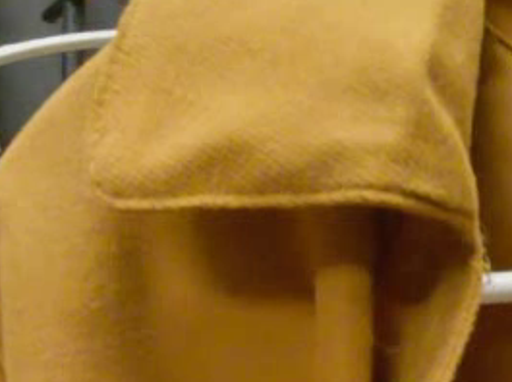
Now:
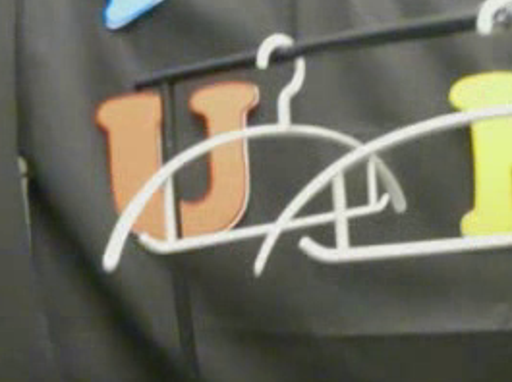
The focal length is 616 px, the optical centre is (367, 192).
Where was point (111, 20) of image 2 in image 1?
out of view
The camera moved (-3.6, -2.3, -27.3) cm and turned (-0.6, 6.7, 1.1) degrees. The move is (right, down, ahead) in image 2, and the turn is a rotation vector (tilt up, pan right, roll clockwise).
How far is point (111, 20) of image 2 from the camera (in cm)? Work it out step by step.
Same point in image 1: out of view, so can't triangulate
Depth ~ 102.8 cm
